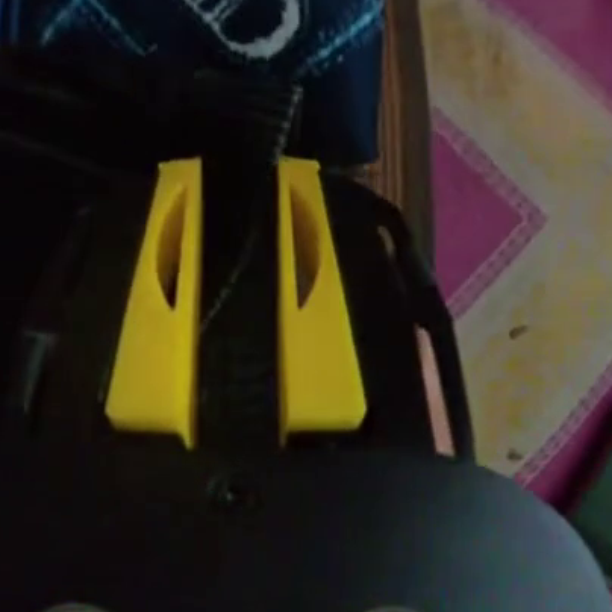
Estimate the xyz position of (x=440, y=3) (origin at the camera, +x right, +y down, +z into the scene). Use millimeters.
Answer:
(95, -185, 223)

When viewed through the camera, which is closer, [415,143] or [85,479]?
[85,479]

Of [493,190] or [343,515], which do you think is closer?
[343,515]

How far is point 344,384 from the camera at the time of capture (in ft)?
0.237

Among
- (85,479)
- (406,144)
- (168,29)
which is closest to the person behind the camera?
(85,479)

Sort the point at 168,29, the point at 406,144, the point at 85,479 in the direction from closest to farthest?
1. the point at 85,479
2. the point at 168,29
3. the point at 406,144

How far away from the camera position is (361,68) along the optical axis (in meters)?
0.179

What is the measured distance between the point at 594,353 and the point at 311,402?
0.235 metres

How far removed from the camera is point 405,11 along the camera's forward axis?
0.220m

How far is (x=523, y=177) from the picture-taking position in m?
0.227

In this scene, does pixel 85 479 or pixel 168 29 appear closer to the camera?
pixel 85 479

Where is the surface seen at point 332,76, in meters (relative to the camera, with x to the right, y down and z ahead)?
(0.014, -0.102, 0.175)

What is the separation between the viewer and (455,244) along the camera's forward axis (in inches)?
8.81

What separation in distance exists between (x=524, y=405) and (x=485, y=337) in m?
0.047

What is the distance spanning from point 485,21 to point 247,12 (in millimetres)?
167

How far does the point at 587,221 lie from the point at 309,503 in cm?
25.3

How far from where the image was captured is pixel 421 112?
22.1cm

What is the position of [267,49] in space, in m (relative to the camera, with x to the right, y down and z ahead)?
(-0.016, -0.115, 0.170)

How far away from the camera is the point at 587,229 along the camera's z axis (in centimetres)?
23.1

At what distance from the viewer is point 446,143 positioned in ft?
0.732

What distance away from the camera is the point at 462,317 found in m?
0.224

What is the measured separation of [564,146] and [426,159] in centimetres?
9.6

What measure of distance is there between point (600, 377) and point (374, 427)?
23.4 cm
